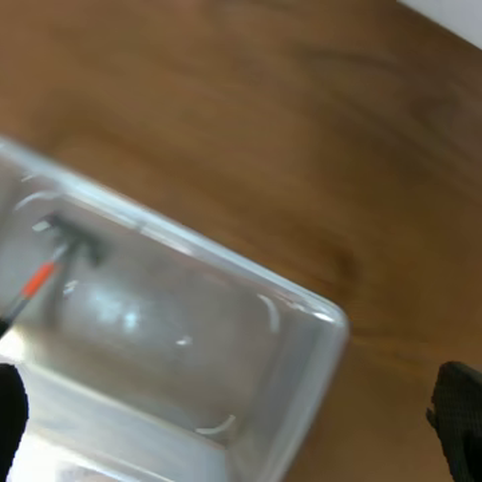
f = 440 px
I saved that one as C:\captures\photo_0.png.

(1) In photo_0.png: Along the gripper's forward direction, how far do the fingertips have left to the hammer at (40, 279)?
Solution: approximately 28.3 cm
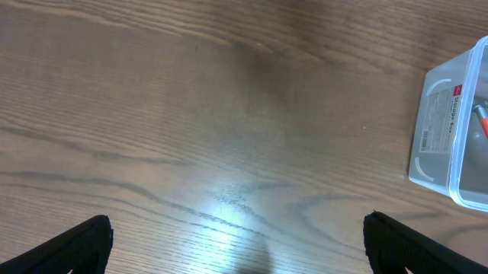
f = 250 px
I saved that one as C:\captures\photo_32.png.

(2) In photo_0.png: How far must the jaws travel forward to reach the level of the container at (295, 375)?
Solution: approximately 26.8 cm
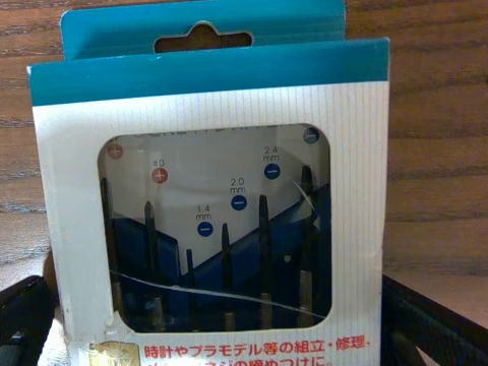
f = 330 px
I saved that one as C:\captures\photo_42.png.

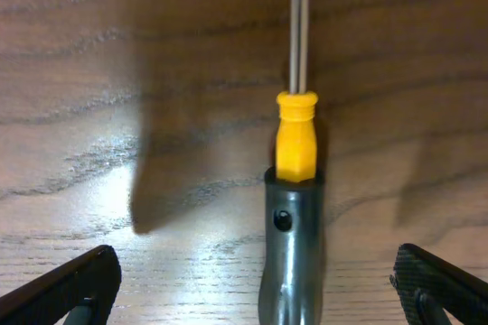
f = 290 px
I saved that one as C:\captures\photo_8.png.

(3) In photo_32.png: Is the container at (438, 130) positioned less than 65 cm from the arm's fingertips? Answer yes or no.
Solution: yes
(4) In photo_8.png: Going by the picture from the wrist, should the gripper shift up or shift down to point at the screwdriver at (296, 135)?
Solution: up
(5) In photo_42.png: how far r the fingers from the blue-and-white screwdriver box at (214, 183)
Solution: approximately 3.9 cm
